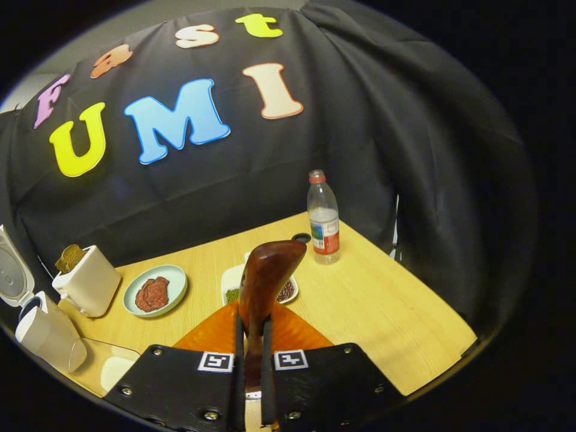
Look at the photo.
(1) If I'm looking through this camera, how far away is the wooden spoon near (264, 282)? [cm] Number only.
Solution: 8.5
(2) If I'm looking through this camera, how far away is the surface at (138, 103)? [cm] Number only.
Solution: 44.0
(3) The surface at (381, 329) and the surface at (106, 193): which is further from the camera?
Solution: surface at (106, 193)
